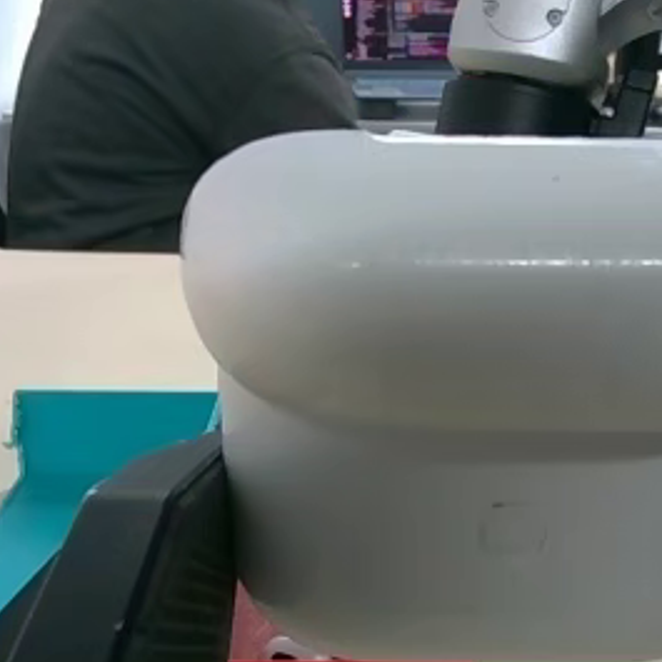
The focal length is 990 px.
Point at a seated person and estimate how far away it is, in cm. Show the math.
Pixel: (196, 51)
Opposite edges: (38, 17), (315, 30)
Size in the image = √((315 − 38)² + (30 − 17)²) = 277 px
Actual size ≈ 27.3 cm
Depth = focal length × actual size / size in the image = 990 × 27.3 / 277 = 97.6 cm
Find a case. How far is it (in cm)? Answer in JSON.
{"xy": [530, 400], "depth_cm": 7.4}
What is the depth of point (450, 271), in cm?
7.1
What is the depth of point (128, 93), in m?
0.90
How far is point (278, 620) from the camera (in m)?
0.09
